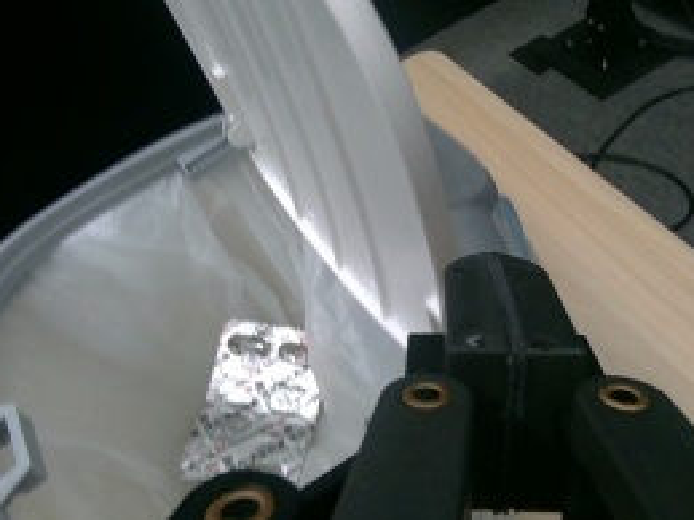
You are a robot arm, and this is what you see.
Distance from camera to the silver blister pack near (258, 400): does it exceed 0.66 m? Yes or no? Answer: no
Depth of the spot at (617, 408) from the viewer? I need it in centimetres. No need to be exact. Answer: Measured from the camera, the spot at (617, 408) is 7 cm away.
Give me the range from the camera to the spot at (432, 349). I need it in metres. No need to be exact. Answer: From the viewpoint of this photo, the spot at (432, 349) is 0.09 m away.
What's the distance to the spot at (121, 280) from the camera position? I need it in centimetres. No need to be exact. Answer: In camera coordinates, the spot at (121, 280) has a depth of 27 cm.
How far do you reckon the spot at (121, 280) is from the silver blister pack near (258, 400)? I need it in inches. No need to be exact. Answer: The silver blister pack near (258, 400) lies at a distance from the spot at (121, 280) of about 3 in.
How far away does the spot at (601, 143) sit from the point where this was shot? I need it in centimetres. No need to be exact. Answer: The spot at (601, 143) appears at a camera distance of 132 cm.
